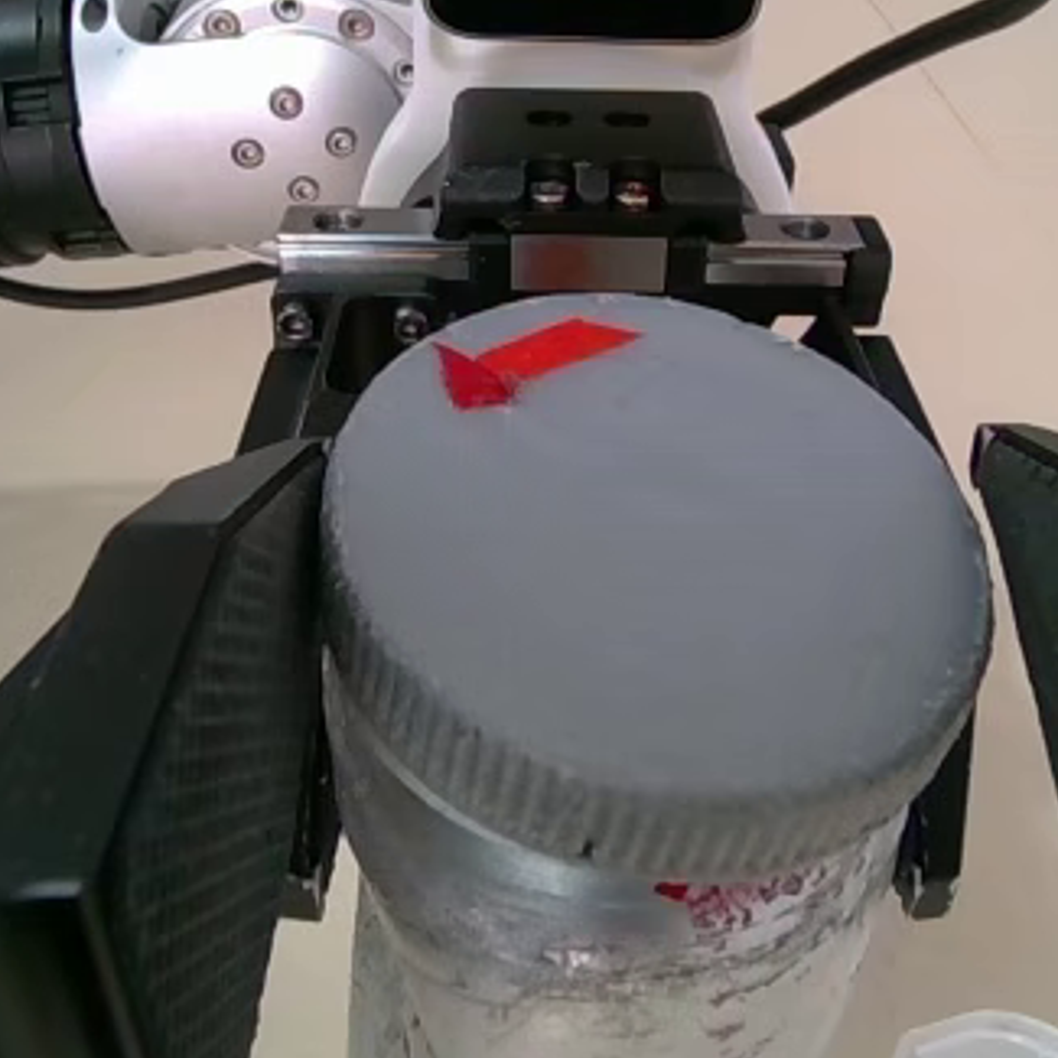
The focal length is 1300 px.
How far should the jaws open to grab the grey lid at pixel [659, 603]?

About 0.045 metres.

